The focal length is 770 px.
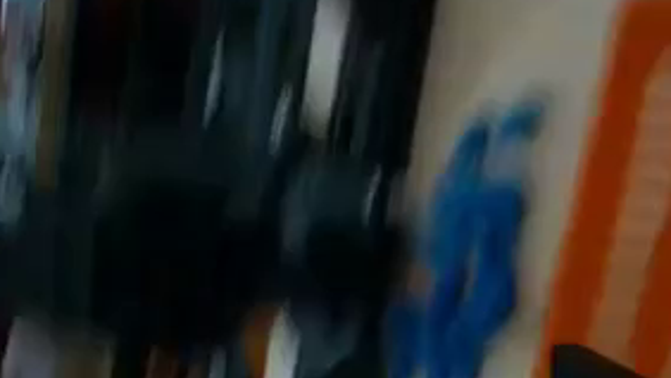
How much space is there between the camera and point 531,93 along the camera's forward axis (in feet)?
1.001

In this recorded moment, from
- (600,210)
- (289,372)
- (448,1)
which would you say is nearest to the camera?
(600,210)

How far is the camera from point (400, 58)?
15.99 inches

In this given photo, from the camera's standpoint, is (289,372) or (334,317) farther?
(289,372)

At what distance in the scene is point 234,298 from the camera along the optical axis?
389 mm

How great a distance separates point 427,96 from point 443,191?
0.067 meters

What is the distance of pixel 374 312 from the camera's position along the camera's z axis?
1.325 feet

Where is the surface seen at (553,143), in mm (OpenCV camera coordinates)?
(83, -17, 288)

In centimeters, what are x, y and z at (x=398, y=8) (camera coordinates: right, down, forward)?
(3.3, -9.3, 40.4)

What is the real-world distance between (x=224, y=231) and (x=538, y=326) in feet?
0.560

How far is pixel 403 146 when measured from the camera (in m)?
0.412

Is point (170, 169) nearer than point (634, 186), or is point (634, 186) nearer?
point (634, 186)

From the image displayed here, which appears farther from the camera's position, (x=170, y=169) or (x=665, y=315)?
(x=170, y=169)

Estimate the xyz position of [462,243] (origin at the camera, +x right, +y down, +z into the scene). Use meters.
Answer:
(0.056, 0.024, 0.334)

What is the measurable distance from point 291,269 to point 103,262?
90mm

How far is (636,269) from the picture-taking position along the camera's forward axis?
18.7 cm

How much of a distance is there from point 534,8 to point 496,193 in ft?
0.249

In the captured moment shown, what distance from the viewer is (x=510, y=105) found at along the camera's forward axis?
32.0 cm

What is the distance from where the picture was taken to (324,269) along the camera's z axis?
39.6cm

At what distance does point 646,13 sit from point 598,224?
4.9cm

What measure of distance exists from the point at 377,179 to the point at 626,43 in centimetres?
24.1

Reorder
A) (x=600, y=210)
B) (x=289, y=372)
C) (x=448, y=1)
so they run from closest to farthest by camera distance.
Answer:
(x=600, y=210), (x=448, y=1), (x=289, y=372)

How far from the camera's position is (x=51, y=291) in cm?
36.1
